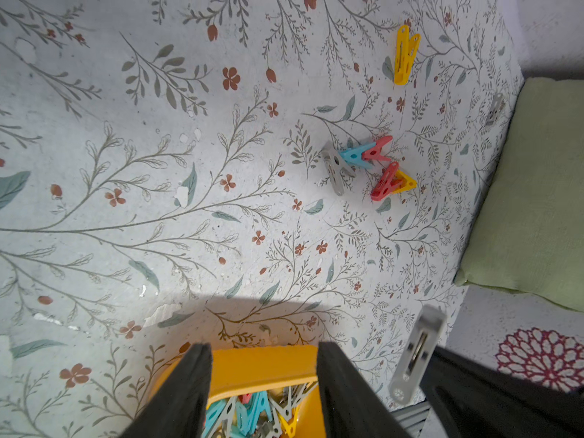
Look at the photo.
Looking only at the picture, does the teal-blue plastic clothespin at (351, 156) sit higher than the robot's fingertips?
yes
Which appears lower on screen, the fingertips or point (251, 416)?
point (251, 416)
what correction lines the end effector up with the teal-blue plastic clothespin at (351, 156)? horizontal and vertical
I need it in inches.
3.7in to the right, 0.8in up
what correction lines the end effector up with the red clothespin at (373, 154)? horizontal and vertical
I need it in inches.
4.9in to the right, 0.8in up
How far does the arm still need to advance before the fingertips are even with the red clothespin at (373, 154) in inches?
9.1in
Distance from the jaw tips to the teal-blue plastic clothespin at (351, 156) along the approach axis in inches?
8.5in
